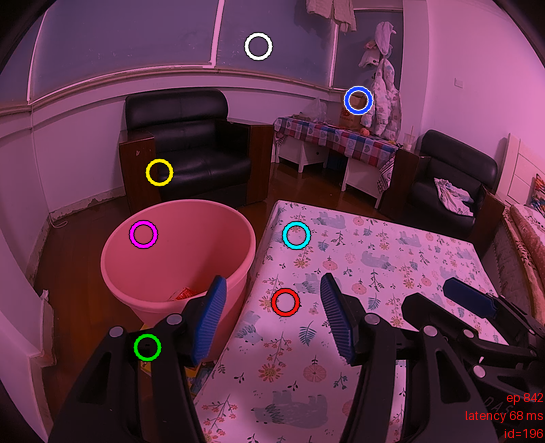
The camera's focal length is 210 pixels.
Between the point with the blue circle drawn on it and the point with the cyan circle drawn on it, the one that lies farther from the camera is the point with the blue circle drawn on it.
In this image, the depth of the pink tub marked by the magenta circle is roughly 30.9 cm.
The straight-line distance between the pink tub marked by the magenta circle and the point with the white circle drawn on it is 199.7 cm.
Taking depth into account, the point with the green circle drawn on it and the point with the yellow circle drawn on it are 105.1 cm apart.
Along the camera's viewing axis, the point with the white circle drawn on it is 141.7 cm out.
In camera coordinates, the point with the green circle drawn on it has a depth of 6.1 cm.
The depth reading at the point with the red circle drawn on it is 24.3 cm.
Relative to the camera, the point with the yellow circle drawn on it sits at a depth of 92.0 cm.
